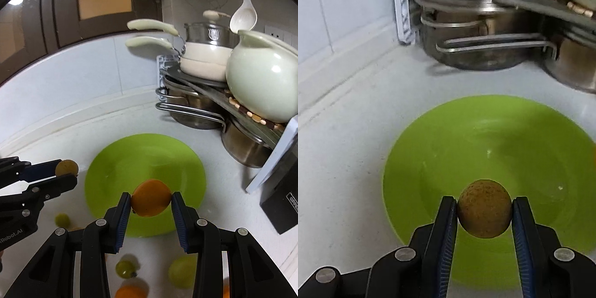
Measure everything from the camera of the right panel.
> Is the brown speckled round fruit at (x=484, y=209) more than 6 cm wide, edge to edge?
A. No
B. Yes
A
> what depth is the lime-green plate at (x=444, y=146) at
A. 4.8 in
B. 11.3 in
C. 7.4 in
B
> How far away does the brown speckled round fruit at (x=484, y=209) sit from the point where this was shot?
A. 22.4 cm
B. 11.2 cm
B
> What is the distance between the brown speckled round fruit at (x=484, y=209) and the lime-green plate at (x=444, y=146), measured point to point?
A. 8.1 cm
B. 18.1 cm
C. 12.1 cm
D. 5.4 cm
B
